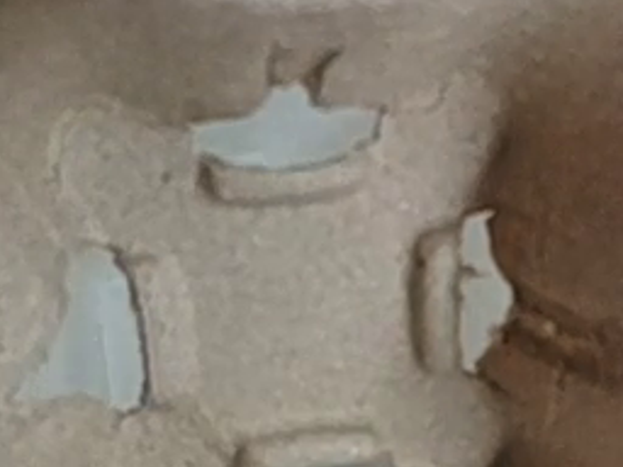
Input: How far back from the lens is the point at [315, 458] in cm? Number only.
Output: 10.3
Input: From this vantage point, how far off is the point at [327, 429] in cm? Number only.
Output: 10.4
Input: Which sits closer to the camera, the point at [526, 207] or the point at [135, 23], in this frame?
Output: point at [135, 23]
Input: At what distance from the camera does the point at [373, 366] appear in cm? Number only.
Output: 10.4
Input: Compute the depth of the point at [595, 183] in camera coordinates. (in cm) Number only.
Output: 8.5
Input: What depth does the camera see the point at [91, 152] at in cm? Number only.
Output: 8.5
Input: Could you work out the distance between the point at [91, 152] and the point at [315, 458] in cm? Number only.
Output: 4.8
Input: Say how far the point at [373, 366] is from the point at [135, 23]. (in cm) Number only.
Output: 5.6
